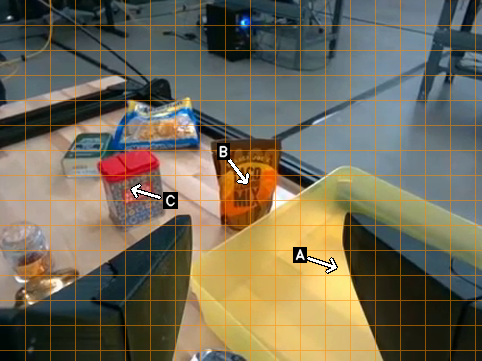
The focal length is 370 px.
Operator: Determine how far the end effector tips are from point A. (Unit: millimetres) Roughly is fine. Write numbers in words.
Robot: three hundred twenty-eight millimetres
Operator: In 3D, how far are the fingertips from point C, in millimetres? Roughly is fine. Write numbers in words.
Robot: three hundred forty-nine millimetres
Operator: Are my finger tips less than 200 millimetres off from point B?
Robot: no
